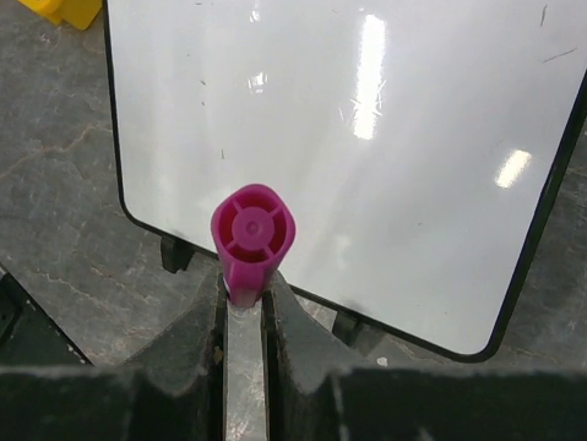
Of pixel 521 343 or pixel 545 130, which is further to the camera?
pixel 521 343

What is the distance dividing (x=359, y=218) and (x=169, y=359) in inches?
8.29

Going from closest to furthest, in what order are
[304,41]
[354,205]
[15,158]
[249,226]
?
[249,226]
[304,41]
[354,205]
[15,158]

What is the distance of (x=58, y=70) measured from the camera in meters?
0.513

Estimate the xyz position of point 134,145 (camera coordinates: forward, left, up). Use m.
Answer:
(0.359, 0.122, 0.058)

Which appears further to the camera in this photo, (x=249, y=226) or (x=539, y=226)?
(x=539, y=226)

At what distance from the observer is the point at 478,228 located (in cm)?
25.0

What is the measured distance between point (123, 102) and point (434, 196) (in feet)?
0.764

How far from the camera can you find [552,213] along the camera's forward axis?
1.014 feet

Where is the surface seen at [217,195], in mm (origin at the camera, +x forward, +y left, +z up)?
(333, 53, 18)

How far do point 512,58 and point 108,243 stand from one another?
0.352 meters

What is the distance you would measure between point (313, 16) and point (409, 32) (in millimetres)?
52

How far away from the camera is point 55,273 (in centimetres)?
44.2

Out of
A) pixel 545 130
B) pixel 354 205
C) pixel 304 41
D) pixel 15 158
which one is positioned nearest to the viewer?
pixel 545 130

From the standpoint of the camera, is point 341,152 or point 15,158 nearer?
point 341,152

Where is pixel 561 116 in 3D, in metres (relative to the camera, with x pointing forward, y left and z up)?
(0.214, -0.115, 0.044)

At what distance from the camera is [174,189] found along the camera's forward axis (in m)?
0.353

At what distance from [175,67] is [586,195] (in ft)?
0.883

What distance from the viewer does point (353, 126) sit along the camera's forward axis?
26.4 cm

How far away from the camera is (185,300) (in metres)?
0.385

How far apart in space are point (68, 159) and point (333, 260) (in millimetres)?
320

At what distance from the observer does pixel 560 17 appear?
0.659 ft

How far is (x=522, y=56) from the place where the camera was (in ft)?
0.697
